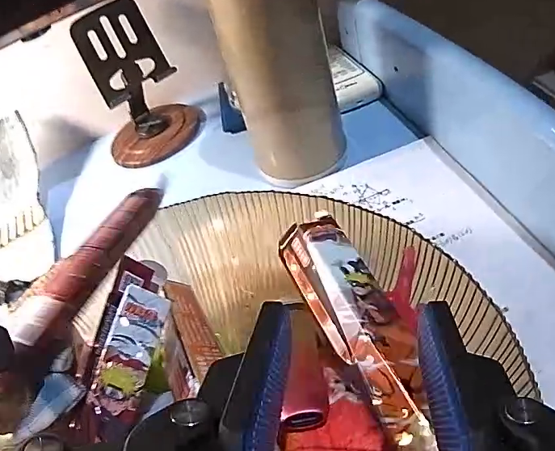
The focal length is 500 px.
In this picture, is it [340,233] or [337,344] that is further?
[340,233]

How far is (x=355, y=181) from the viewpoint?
36.1cm

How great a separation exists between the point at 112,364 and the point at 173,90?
374mm

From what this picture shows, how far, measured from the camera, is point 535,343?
23.7 cm

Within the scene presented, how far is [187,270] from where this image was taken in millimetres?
295

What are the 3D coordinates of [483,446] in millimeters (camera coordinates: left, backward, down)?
(-32, -70, 37)

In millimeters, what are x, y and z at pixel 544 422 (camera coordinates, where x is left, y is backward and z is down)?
(-43, -70, 34)

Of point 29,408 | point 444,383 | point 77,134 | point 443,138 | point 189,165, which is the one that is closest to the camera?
point 444,383

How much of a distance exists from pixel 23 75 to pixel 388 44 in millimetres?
349

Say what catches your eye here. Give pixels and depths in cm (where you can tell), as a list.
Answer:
- orange packet (345, 305): 19.2 cm
- ribbed basket (474, 288): 19.1 cm
- flask (272, 38): 29.3 cm
- red packet (94, 256)

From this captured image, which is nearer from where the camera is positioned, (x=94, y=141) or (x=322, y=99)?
(x=322, y=99)

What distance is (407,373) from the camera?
0.542 ft

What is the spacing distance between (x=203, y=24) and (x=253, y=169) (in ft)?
0.567

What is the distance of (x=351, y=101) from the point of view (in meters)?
0.426

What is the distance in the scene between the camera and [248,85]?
1.064ft

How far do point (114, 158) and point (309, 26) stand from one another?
254 millimetres

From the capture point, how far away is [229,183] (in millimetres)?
398

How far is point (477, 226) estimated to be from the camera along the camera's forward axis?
0.997 ft
